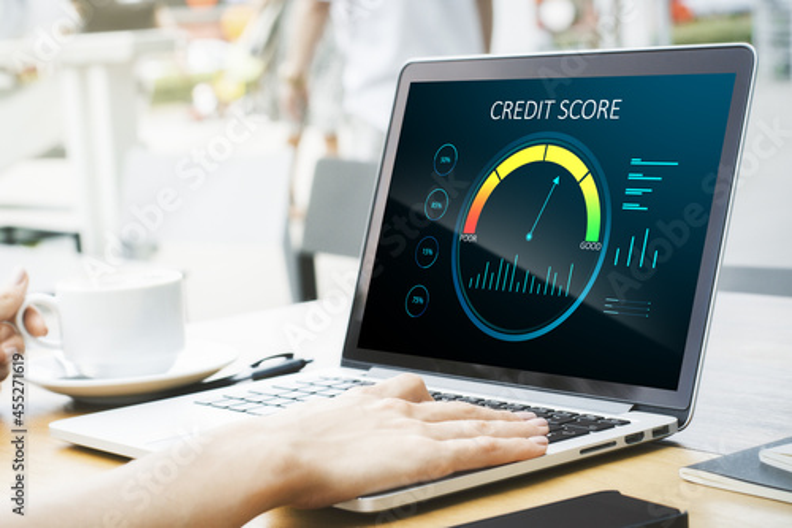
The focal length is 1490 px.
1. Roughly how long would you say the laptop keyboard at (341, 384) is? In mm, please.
approximately 258 millimeters
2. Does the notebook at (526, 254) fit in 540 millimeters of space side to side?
yep
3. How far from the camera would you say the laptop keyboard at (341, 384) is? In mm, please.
approximately 911 millimeters
